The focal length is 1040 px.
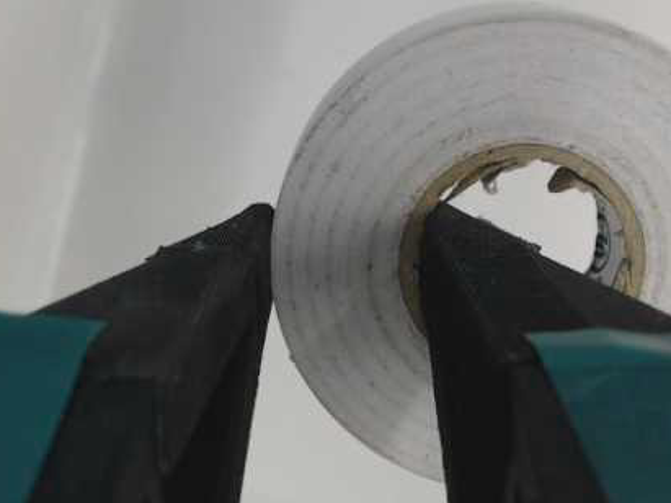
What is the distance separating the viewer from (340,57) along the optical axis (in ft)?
0.927

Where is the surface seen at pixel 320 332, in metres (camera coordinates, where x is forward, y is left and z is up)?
(0.149, 0.002, -0.011)

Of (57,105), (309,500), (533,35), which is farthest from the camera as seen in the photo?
(309,500)

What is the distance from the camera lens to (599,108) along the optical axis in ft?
0.455

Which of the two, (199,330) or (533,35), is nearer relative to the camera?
(199,330)

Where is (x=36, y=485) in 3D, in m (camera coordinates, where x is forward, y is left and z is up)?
(0.076, 0.022, -0.017)

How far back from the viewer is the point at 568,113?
139 millimetres

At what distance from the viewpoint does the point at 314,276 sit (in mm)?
146

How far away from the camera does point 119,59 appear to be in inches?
11.14

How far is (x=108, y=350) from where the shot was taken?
0.094 m

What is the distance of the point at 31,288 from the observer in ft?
0.951

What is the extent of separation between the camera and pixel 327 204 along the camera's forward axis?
143 millimetres

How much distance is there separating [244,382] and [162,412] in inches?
2.12

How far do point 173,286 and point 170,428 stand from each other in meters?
0.029

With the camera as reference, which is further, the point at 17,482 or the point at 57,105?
the point at 57,105

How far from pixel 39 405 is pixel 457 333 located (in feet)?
0.172

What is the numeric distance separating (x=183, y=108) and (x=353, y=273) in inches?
5.97

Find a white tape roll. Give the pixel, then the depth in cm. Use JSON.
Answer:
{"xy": [348, 288], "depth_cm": 14.7}
